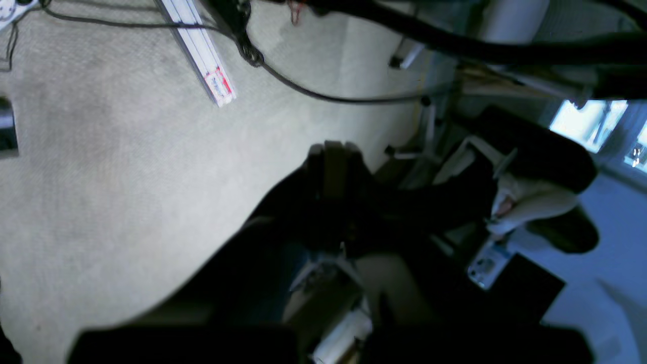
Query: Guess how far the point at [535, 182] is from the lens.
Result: 1.35 meters.
